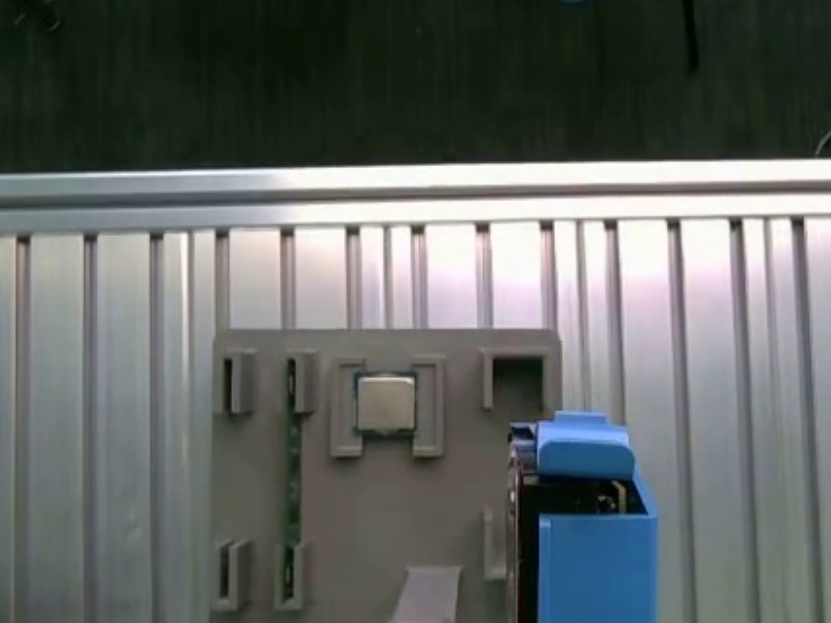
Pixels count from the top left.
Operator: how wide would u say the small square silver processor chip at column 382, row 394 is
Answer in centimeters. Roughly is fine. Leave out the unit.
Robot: 3
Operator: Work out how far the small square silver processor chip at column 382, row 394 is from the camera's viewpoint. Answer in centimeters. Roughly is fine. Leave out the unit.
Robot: 44
